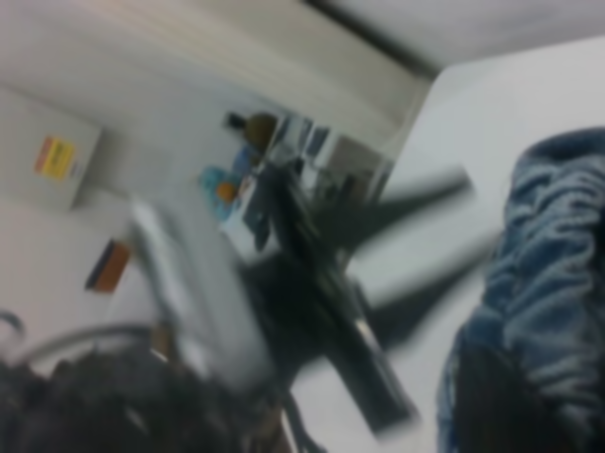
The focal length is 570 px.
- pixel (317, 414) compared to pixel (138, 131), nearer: pixel (317, 414)
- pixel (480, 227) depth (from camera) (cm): 56
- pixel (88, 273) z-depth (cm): 269
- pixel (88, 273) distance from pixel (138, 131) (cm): 72
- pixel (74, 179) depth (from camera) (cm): 255
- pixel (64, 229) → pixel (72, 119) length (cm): 49
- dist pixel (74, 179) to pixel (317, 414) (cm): 212
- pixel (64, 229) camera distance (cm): 261
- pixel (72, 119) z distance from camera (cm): 249
